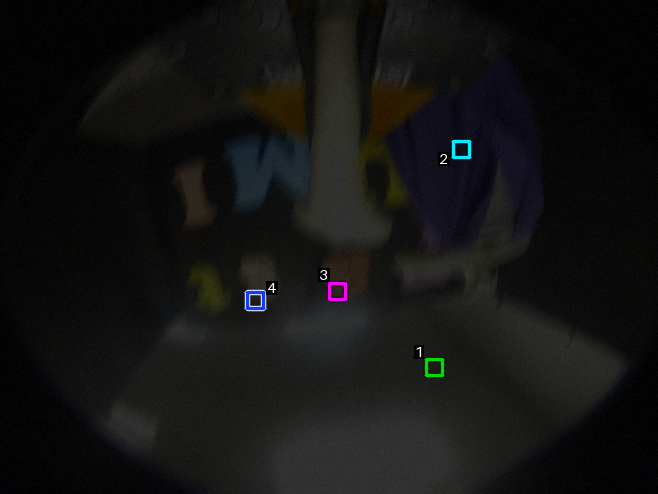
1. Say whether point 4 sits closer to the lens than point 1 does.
Yes
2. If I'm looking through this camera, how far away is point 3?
Approximately 1.07 m
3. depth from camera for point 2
Approximately 0.28 m
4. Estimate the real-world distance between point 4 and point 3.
Approximately 0.41 m
